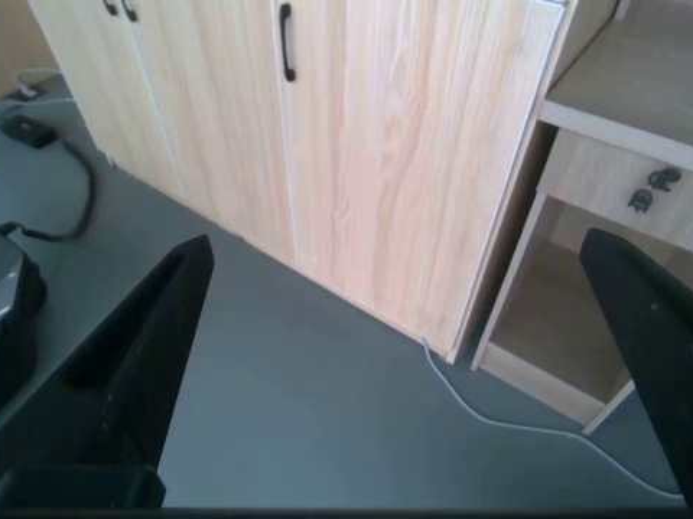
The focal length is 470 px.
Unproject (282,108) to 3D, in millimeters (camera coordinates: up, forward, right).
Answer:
(281, 895, -120)

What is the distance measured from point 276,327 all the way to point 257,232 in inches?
9.72

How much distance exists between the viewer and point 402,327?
1119 mm

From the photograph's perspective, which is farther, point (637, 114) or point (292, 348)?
point (292, 348)

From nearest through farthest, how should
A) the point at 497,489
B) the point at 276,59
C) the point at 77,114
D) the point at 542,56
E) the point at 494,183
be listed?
the point at 542,56 → the point at 494,183 → the point at 276,59 → the point at 497,489 → the point at 77,114

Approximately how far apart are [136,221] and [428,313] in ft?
2.839

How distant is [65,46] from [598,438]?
61.49 inches

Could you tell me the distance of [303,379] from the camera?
109.3 cm

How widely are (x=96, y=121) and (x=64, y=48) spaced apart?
0.201 metres

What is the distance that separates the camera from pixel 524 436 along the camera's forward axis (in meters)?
1.034

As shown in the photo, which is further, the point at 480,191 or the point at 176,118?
the point at 176,118

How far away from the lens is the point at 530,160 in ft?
2.379

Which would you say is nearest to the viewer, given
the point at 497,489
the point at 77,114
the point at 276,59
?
the point at 276,59

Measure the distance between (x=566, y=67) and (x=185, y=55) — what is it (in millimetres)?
708

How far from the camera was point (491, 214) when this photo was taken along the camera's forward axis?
78.2cm

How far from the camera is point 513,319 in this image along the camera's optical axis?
1.087 m

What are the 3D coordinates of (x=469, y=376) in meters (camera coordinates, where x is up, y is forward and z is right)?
(-0.280, 1.125, 0.292)

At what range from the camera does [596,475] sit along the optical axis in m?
0.989

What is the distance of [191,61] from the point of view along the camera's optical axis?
95.6cm

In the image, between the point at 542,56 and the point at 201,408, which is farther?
the point at 201,408

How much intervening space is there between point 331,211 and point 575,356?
617 mm

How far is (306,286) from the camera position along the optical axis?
125.9cm

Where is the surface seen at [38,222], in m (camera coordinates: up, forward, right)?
(0.103, 1.339, -0.865)
